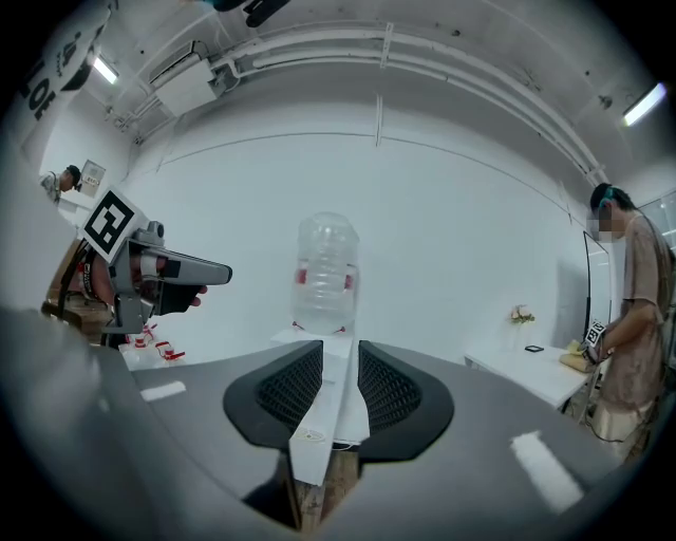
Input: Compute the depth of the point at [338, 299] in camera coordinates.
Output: 581 mm
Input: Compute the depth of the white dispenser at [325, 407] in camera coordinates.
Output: 475 mm
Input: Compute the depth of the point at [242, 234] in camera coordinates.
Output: 898 mm
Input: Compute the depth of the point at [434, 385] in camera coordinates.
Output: 52 mm
